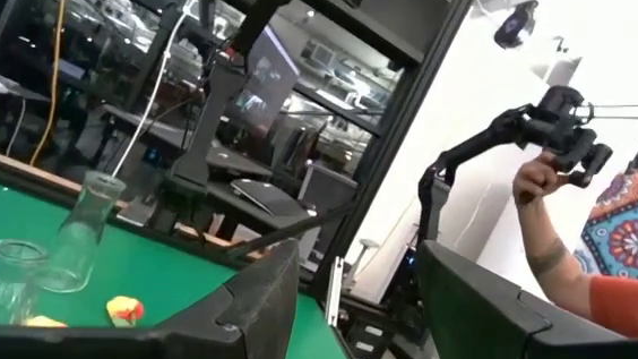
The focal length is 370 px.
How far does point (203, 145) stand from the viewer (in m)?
0.742

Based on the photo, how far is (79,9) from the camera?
3055mm

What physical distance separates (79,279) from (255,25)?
570mm

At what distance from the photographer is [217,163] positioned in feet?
3.940

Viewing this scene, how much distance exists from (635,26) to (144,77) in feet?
11.541

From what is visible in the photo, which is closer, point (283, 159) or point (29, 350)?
point (29, 350)

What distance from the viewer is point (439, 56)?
33.55 inches

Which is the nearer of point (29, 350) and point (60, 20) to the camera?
point (29, 350)

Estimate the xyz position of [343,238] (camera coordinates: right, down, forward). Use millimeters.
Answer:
(55, 134, 833)

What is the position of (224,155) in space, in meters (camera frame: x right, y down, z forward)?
(-0.358, -0.090, 1.397)

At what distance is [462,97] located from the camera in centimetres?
350.2

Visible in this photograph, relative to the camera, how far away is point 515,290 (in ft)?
0.234

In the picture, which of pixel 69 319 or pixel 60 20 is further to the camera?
pixel 60 20

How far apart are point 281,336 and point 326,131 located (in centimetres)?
371.4

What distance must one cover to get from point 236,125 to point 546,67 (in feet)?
10.143

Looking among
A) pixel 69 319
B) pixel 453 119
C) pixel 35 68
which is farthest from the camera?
pixel 453 119

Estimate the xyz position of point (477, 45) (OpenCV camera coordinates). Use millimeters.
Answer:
(1466, -1230, 3409)

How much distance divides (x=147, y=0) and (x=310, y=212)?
2754 millimetres

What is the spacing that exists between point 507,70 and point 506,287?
3.848m

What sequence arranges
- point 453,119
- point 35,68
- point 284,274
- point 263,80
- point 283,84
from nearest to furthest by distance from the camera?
point 284,274 → point 263,80 → point 283,84 → point 35,68 → point 453,119

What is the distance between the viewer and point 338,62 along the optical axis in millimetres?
3713

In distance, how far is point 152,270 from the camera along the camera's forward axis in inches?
23.51

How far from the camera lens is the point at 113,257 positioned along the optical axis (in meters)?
0.574
